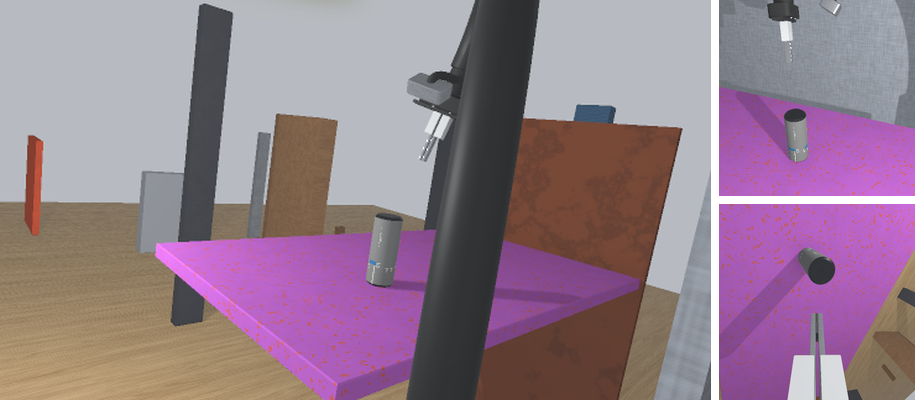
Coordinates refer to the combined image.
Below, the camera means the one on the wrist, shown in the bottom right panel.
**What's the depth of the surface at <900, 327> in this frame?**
78.2 inches

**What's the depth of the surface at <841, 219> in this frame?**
12.5 inches

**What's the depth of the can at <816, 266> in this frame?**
8.8 inches

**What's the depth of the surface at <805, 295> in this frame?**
15.6 inches

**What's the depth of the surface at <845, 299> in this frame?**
17.7 inches

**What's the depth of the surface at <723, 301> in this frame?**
13.3 inches

